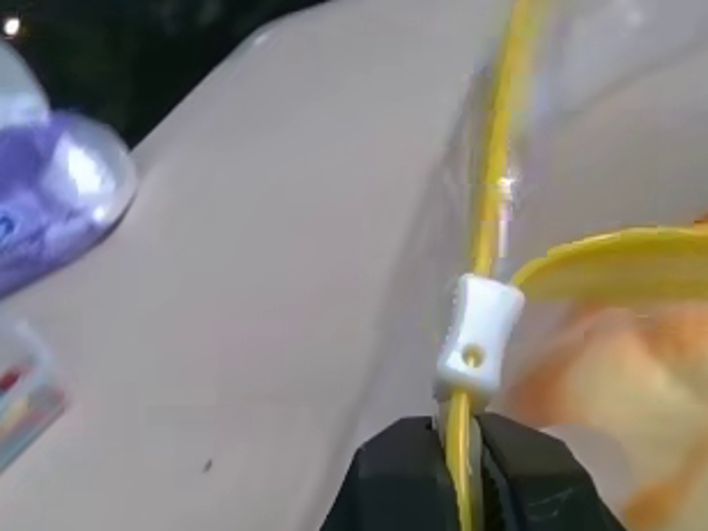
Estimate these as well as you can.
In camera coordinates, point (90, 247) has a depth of 56.5 cm.
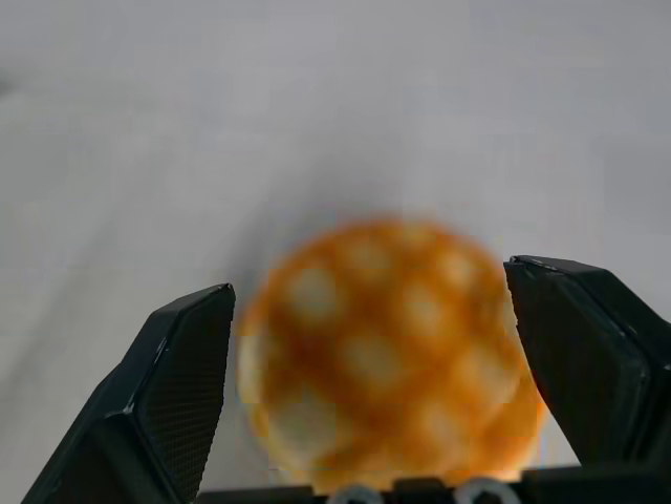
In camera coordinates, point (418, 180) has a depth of 17.3 cm.
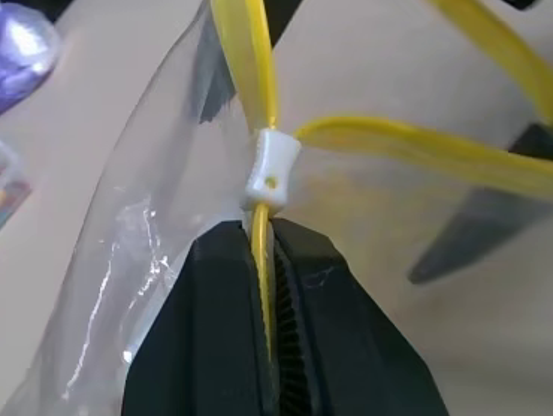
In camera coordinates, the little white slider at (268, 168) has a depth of 9.7 cm.
